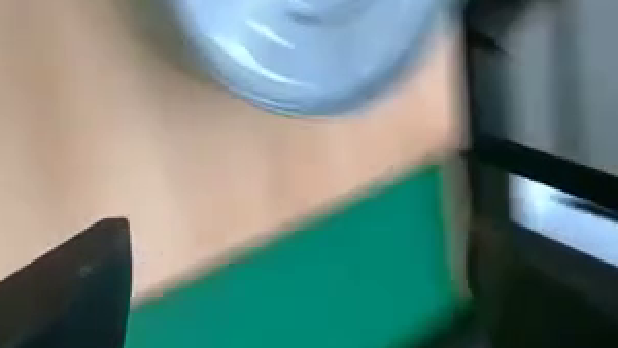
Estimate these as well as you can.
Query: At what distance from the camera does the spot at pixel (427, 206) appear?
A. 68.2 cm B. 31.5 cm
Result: B. 31.5 cm
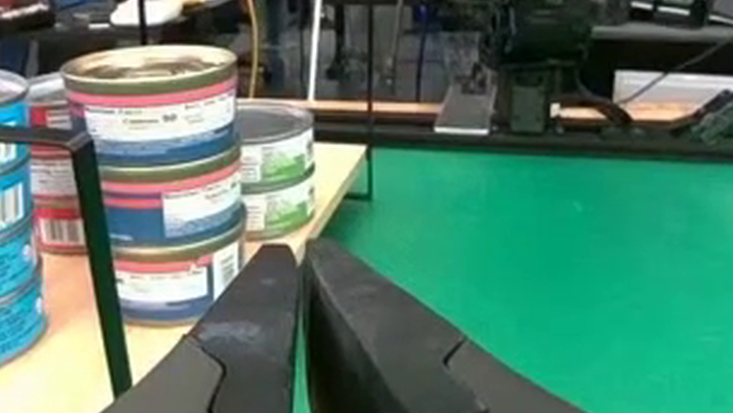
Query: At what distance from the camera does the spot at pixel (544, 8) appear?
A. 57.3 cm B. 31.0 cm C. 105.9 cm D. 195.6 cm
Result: A. 57.3 cm
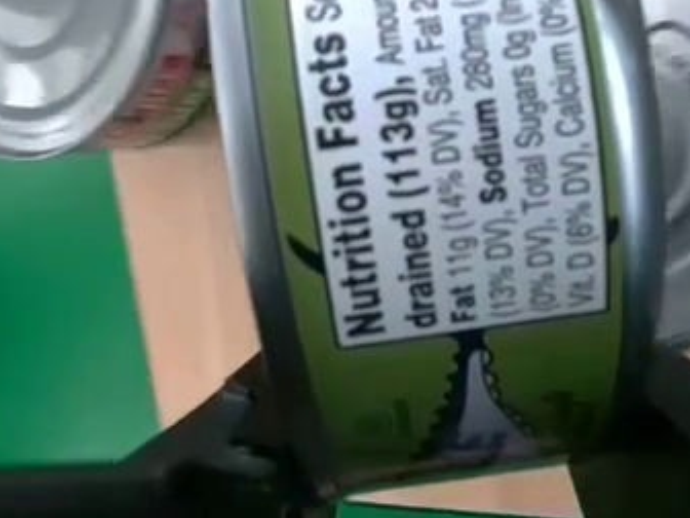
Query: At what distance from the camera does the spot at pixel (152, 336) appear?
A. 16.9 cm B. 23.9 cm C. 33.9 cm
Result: B. 23.9 cm
